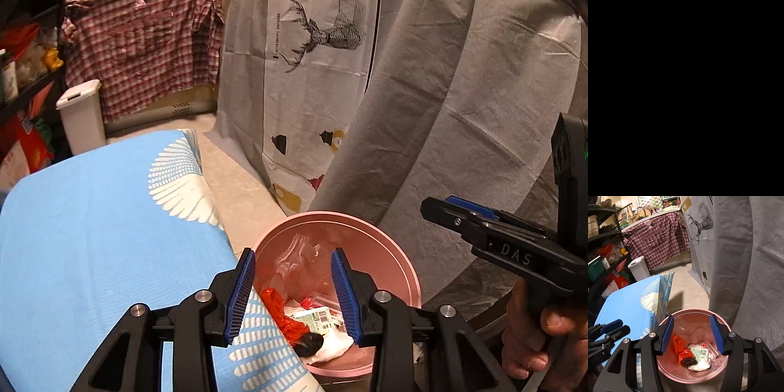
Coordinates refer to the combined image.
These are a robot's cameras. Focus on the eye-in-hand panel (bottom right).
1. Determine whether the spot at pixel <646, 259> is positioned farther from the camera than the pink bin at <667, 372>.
Yes.
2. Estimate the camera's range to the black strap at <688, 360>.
0.310m.
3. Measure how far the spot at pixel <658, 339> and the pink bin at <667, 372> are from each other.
0.217m.
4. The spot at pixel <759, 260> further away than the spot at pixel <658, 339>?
Yes.
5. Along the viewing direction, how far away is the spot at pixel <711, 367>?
0.306m.
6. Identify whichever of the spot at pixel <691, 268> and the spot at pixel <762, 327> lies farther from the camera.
The spot at pixel <691, 268>.
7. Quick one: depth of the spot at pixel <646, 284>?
0.485m.
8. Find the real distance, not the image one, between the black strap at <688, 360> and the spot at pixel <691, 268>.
1.032m.
